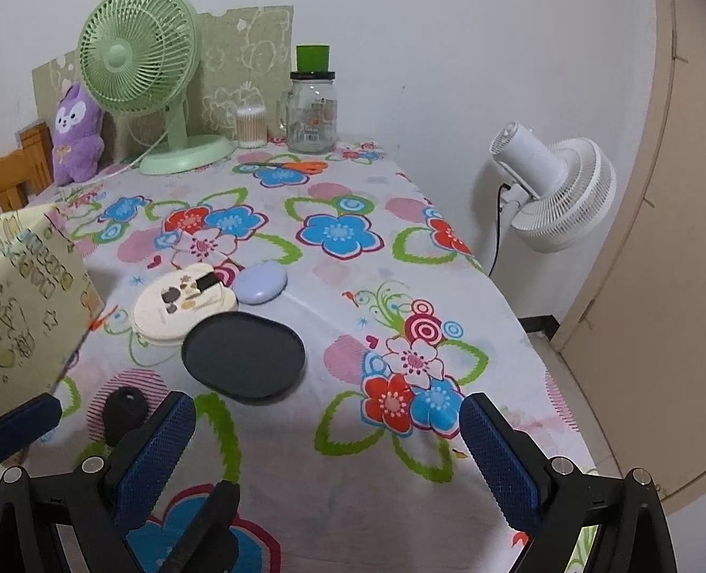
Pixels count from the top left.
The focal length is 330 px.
**What depth does the camera see the spot at pixel [284, 381] at?
(A) 44.8 cm
(B) 16.1 cm
(C) 9.7 cm
(D) 26.9 cm**
B

**Where along the depth axis is the spot at pixel [590, 186], counting from the camera?
(A) 30.3 cm
(B) 19.8 cm
(C) 46.6 cm
(D) 12.9 cm**
C

**Quick check: how far is the spot at pixel [590, 186] from the spot at pixel [89, 99]?
(A) 47.2 cm
(B) 94.8 cm**
B

**How long would a straight line from the spot at pixel [370, 475] to the spot at pixel [409, 313] be?
(A) 12.1 cm
(B) 5.7 cm**
A

**Need depth of the spot at pixel [370, 475] from the camera.
(A) 29.5 cm
(B) 14.0 cm
(C) 62.0 cm**
B

**Depth of the spot at pixel [331, 91] from the viewer?
(A) 11.8 cm
(B) 45.4 cm
(C) 23.1 cm
(D) 6.0 cm**
B

**In this image, is the spot at pixel [409, 313] over 10 cm away from the camera?
(A) No
(B) Yes**
B

